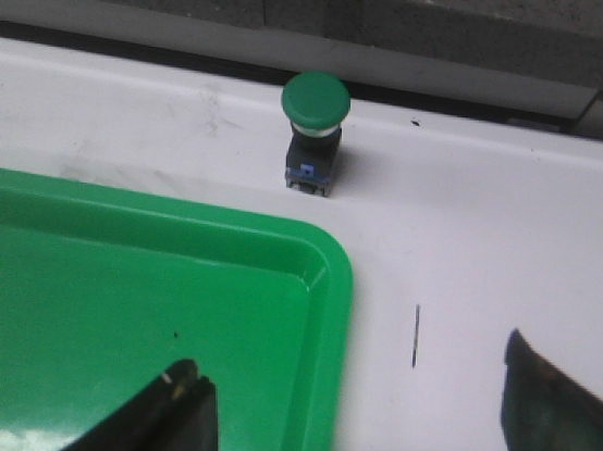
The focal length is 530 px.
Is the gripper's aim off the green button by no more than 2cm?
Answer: No
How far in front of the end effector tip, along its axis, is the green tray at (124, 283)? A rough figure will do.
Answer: 19cm along the approach axis.
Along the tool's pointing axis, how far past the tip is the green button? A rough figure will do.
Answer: 20cm or so.
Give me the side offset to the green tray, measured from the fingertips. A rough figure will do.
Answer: Just about 13cm to the left.
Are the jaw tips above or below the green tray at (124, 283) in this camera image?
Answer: The jaw tips appear below the green tray at (124, 283) in the camera image.
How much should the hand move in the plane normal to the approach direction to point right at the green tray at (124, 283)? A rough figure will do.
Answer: Shift 13cm to the left and 6cm down.
